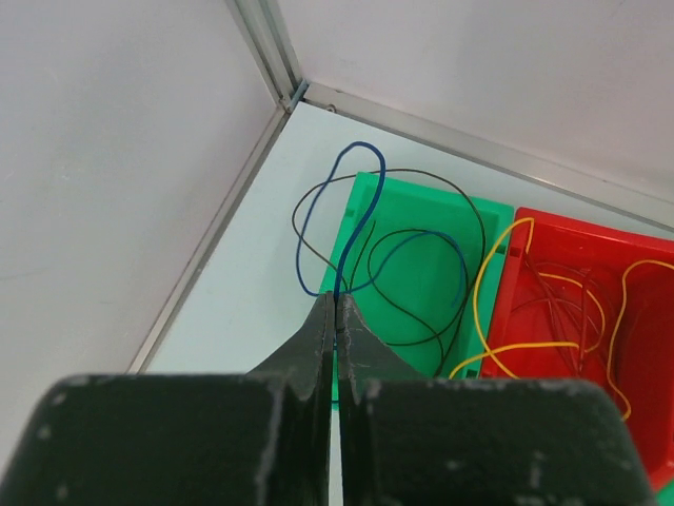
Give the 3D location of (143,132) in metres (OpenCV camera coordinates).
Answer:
(-0.157, -0.099, 0.326)

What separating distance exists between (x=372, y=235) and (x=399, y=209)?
0.044 metres

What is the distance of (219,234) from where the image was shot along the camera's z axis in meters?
0.417

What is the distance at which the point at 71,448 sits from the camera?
0.031 meters

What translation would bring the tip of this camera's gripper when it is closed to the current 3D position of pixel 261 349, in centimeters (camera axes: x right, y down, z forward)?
(-7.0, 6.6, 22.3)

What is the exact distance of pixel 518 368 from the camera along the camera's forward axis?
1.076 feet

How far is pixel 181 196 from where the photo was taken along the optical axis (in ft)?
1.307

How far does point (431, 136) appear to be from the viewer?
0.416 meters

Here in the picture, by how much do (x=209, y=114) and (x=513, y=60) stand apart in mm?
265

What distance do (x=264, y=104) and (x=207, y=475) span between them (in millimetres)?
471

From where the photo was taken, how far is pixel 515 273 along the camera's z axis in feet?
0.914

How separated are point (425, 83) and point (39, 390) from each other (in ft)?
1.385

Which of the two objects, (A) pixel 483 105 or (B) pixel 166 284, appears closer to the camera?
(A) pixel 483 105

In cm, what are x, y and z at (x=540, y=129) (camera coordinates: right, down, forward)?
(17.4, -11.1, 35.6)

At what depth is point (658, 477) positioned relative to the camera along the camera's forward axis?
0.806ft

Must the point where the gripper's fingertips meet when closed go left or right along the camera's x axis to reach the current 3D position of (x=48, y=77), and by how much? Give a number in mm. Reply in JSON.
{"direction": "left", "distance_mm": 173}

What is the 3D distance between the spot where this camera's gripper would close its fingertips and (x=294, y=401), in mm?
109

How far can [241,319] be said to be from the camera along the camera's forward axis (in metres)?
0.382

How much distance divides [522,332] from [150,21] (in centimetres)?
36.9

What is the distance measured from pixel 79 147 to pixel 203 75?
0.128m

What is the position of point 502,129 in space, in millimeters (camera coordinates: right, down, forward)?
(151, -118, 380)

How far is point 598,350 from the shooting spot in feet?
1.053

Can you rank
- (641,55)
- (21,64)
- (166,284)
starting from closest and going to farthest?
(21,64) → (641,55) → (166,284)

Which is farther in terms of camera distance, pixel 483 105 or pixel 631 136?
pixel 483 105

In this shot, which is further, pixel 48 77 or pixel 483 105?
pixel 483 105

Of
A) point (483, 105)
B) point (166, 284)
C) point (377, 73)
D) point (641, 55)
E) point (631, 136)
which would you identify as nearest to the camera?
point (641, 55)

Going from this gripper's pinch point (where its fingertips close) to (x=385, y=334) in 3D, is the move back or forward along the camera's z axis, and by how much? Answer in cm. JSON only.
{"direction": "forward", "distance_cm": 20.7}
